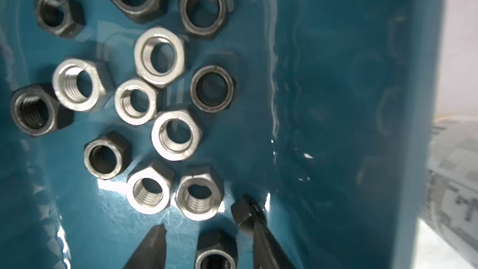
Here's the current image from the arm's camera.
Seen in this image, does the gripper lie left or right of the black nut @ (143,5)?
Answer: Right
Should the gripper translate right or left in the image frame to increase separation from the silver nut @ (71,67)?
Answer: Right
which vertical way in the frame should the gripper move to stay clear of the black nut @ (143,5)?
Answer: Down
Considering only up and down in the image, which one takes the gripper away from the silver nut @ (71,67)?
Answer: Down
i'm wondering: would 7.2 centimetres forward leave the fingertips short of the silver nut @ (71,67)?
Answer: No
